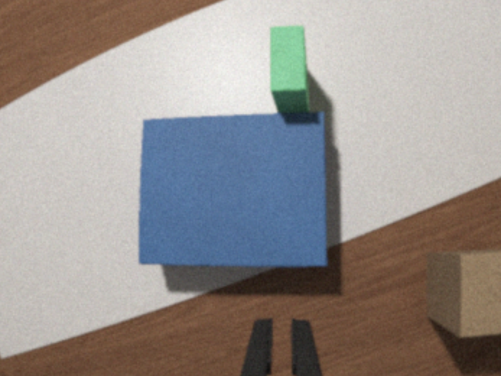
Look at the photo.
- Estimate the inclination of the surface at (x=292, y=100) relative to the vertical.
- 0°
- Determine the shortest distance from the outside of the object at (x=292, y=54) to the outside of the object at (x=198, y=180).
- 0.5 cm
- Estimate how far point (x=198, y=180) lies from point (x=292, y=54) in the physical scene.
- 11.5 cm
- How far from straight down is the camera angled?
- 12°
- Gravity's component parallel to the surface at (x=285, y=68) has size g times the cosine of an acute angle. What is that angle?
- 90°
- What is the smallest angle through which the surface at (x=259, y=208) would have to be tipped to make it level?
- 0°
